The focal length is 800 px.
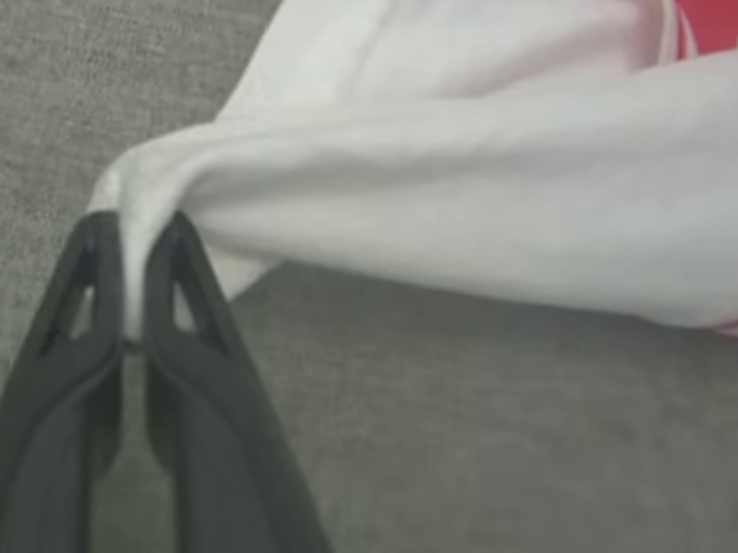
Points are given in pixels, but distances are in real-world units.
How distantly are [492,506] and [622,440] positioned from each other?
3.0 cm

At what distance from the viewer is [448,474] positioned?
0.143 meters

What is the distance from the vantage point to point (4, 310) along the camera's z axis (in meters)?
0.121

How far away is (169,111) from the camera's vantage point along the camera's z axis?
148 mm

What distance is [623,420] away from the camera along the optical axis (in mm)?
161

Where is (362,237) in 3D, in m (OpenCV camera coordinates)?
(-0.001, -0.006, 0.119)

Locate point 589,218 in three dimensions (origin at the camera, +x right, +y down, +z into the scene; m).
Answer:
(0.032, -0.009, 0.132)

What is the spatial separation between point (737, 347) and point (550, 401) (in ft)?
0.150

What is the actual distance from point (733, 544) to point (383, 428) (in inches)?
2.59

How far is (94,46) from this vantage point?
0.148 m

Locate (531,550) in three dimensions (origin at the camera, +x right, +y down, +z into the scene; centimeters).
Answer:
(2.5, 4.4, 14.4)

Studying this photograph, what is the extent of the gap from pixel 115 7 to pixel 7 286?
0.067 meters

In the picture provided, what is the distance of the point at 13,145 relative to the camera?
0.433 ft

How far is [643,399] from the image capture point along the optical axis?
0.165m

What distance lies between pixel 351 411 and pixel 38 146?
0.071 metres

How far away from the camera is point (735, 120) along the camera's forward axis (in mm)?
138

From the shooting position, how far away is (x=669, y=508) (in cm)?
15.8
